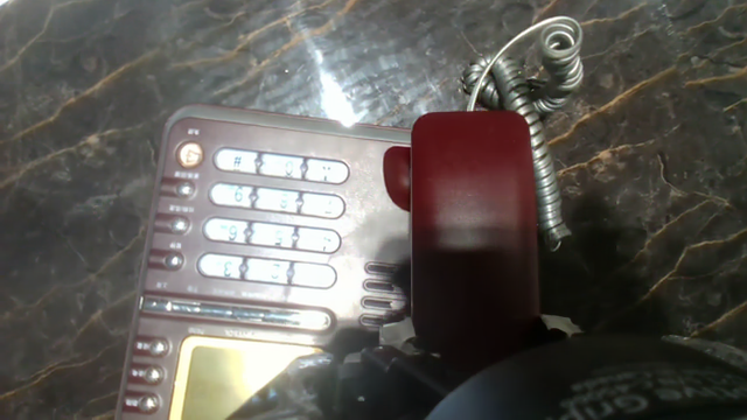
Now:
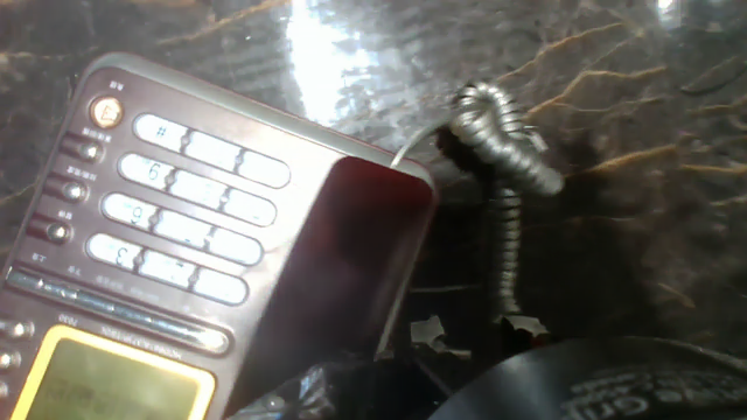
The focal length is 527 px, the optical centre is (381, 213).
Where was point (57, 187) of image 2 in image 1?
[165, 224]
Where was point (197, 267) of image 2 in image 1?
[291, 263]
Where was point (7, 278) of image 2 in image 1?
[141, 307]
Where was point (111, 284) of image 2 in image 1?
[225, 293]
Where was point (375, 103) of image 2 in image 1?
[403, 97]
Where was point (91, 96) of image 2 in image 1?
[175, 145]
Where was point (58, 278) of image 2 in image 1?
[182, 297]
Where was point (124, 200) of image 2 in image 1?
[220, 222]
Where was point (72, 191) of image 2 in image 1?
[177, 225]
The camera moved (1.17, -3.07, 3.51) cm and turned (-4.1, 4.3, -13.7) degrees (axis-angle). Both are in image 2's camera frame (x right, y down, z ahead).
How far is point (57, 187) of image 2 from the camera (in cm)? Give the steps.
Match in image 1: (165, 224)
Lens distortion: small
With the camera's turn undone = (165, 224) rotated by (4.1, -4.3, 13.7) degrees = (125, 128)
Shift in x = 125 − 57 = 68 px
Pixels from centre = 125 − 381 = -256 px
Depth = (focal length × move right − pixels from centre × move ahead) ÷ shift = (527 × 1.17 − (-256) × 3.51) ÷ 68 = (616.59 − (-898.56)) ÷ 68 = 1515.15 ÷ 68 = 22.3 cm
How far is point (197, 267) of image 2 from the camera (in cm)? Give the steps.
Match in image 1: (291, 263)
Lens distortion: small
With the camera's turn undone = (291, 263) rotated by (4.1, -4.3, 13.7) degrees = (245, 198)
Shift in y = 198 − 267 = -69 px
Pixels from centre = 198 − 213 = -15 px
Depth = (focal length × move down − pixels from centre × move ahead) ÷ shift = (527 × (-3.07) − (-15) × 3.51) ÷ (-69) = (-1617.89 − (-52.65)) ÷ (-69) = -1565.24 ÷ (-69) = 22.7 cm
